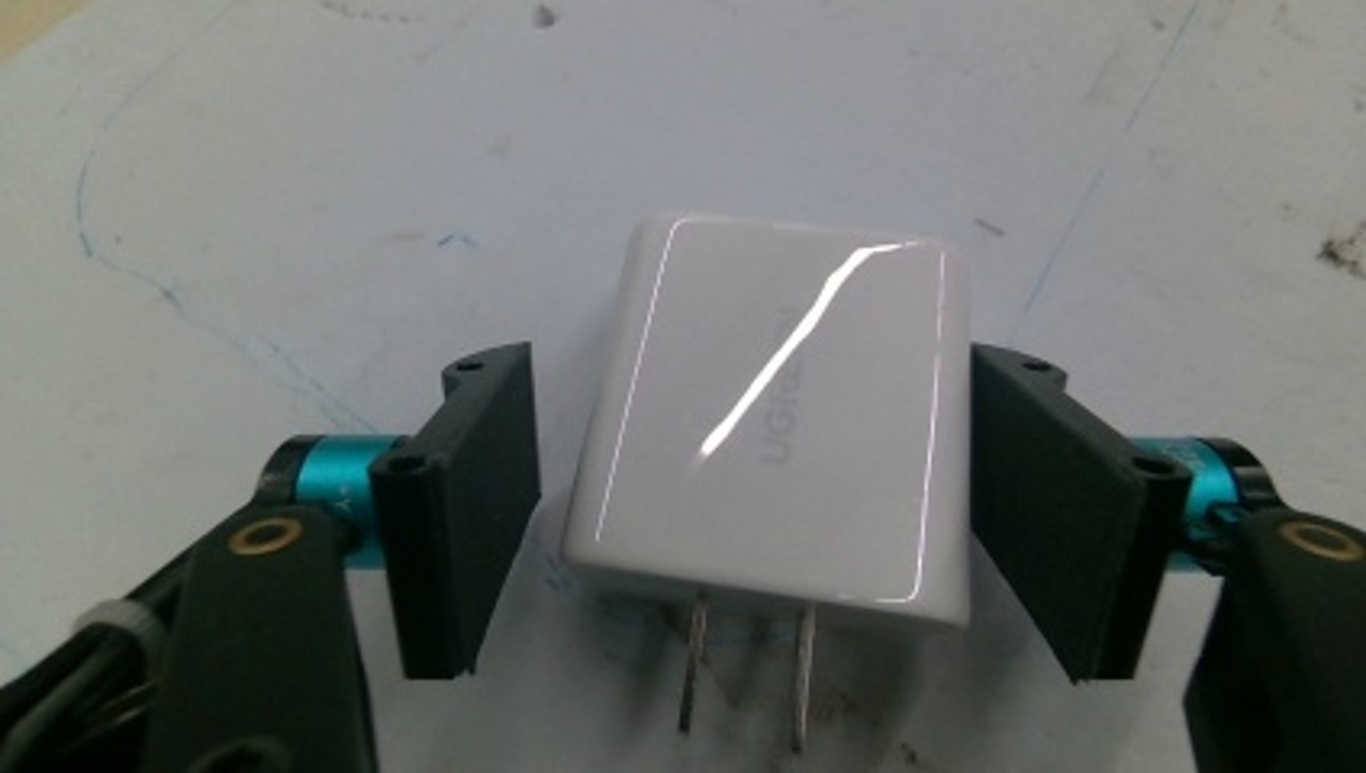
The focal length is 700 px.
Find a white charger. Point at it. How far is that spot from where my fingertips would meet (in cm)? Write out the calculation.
Where the fingertips would meet: at (743, 433), depth ≈ 11.4 cm
White charger: at (771, 491), depth ≈ 7.4 cm
Forward = object depth - fingertip depth = 7.4 - 11.4 = -4.0 cm
Right of the fingertips ≈ 0.0 cm
Down from the fingertips ≈ 0.4 cm
Distance = sqrt(forward^2 + right^2 + down^2) = sqrt((-4.0)^2 + 0.0^2 + 0.4^2) = 4.0 cm
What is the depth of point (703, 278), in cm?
8.3
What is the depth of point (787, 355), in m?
0.079
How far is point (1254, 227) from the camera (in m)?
0.120
